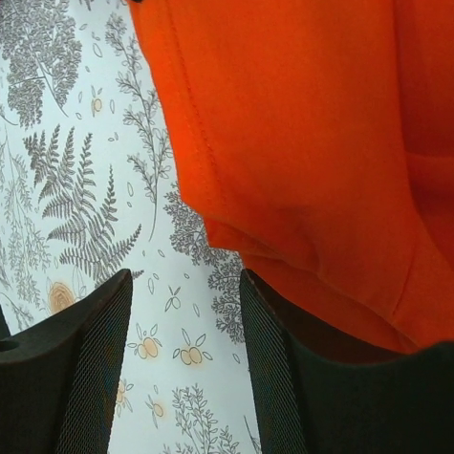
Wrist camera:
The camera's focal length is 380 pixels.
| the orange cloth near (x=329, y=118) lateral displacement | 48 mm to the right |
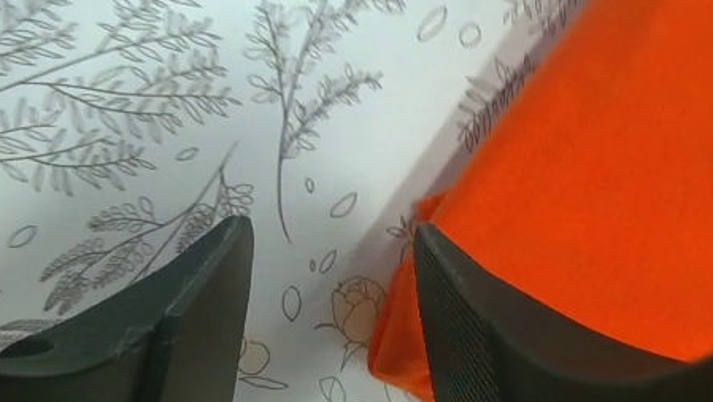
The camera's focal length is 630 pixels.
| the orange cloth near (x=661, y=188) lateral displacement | 96 mm to the right |
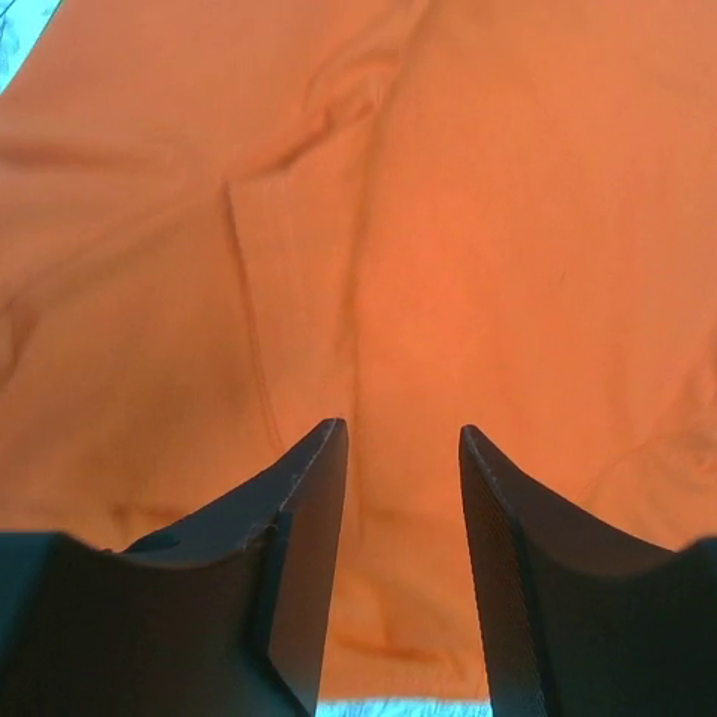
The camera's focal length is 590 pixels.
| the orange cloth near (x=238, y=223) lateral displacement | 61 mm to the left |
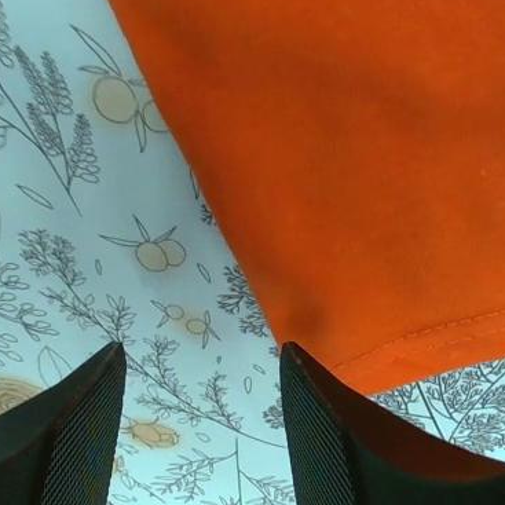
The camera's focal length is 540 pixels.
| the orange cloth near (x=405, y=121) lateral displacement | 47 mm to the right |
